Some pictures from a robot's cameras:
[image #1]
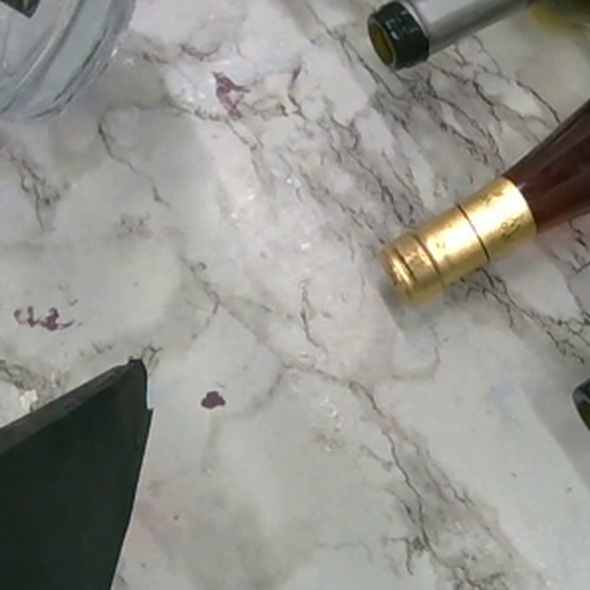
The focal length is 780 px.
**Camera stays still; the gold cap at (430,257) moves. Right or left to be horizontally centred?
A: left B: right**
A

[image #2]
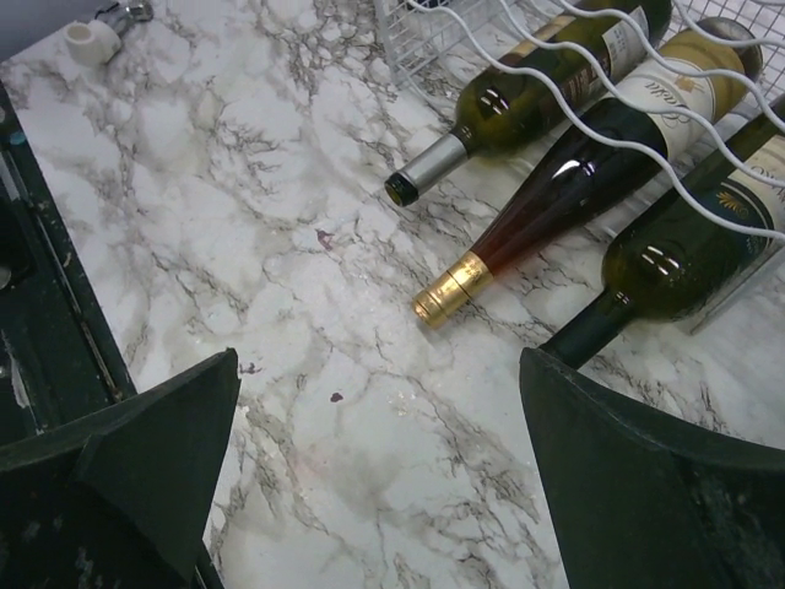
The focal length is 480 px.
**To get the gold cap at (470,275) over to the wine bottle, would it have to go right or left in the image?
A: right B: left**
A

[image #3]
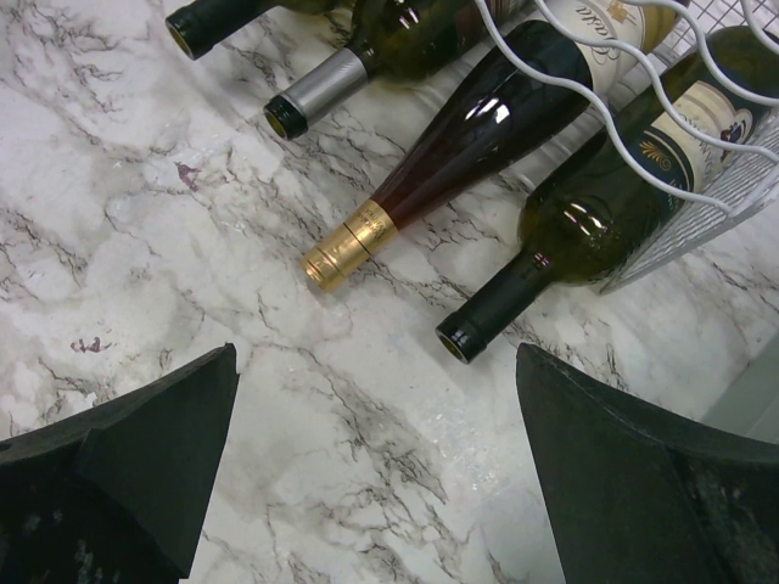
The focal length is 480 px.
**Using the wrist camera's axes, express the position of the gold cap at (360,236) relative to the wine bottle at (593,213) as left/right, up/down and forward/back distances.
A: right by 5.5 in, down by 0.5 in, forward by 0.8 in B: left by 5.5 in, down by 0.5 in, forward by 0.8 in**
B

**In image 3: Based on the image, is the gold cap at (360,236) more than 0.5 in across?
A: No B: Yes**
B

